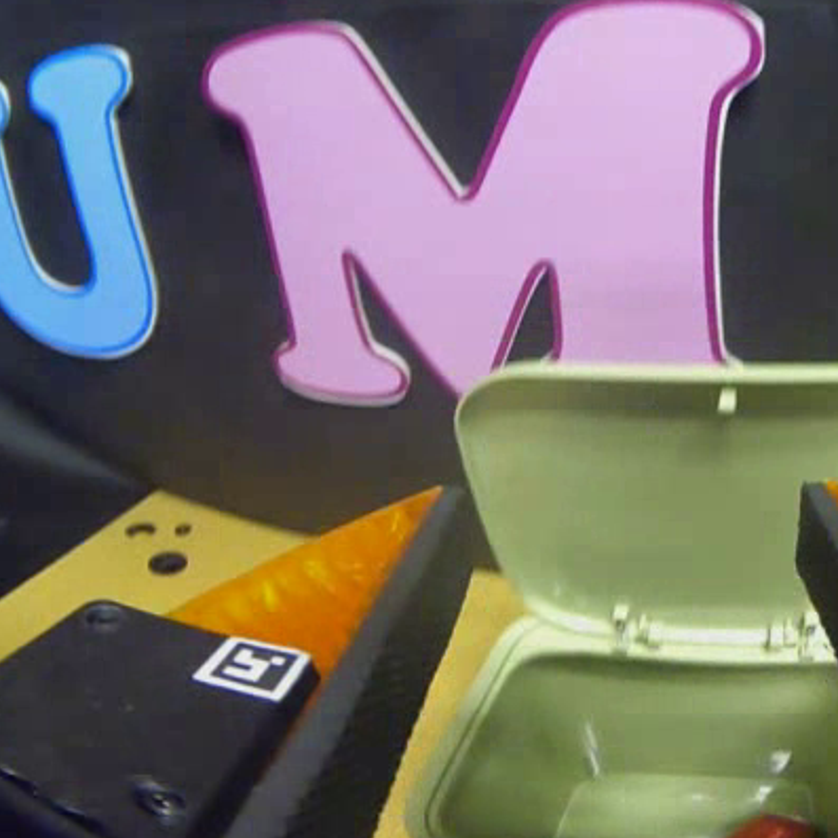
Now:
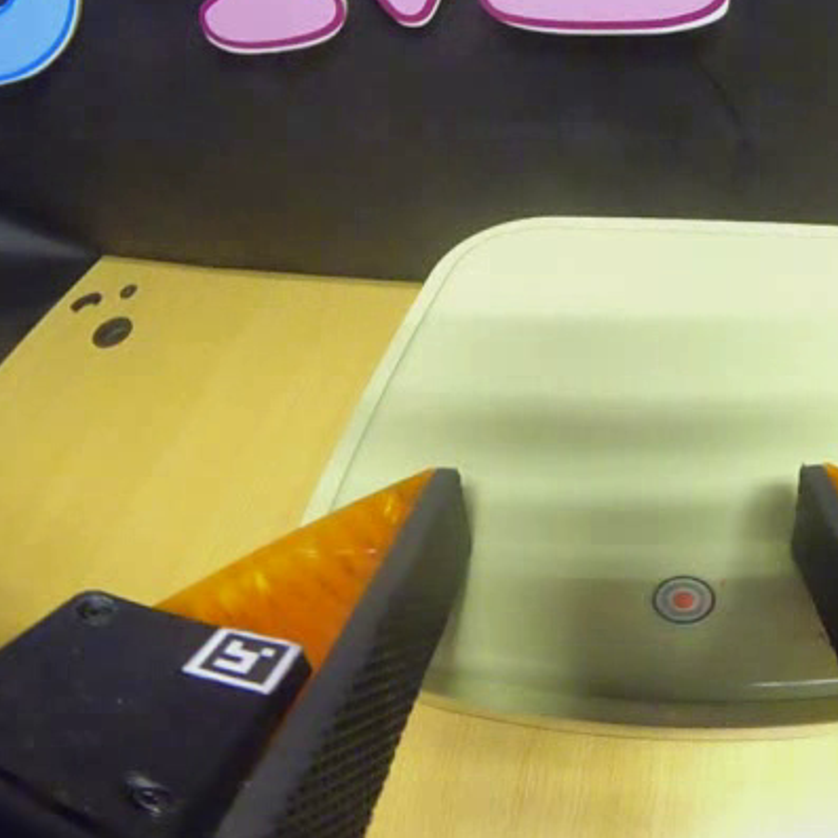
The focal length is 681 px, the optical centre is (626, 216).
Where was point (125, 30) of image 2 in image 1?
[199, 343]
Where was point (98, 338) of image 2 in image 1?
[152, 565]
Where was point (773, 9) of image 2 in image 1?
hidden
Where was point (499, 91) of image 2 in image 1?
hidden
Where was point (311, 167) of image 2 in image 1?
[372, 484]
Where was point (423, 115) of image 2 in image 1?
hidden
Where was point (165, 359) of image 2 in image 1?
hidden
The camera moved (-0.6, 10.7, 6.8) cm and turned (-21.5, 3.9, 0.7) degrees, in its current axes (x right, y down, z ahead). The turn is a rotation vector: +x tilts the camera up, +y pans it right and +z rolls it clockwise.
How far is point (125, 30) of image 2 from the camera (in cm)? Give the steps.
Match in image 1: (199, 343)
Lens distortion: too large to triangulate
Depth by eye ≈ 39.0 cm
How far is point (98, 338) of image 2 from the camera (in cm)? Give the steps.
Match in image 1: (152, 565)
Lens distortion: too large to triangulate
Depth by eye ≈ 57.2 cm
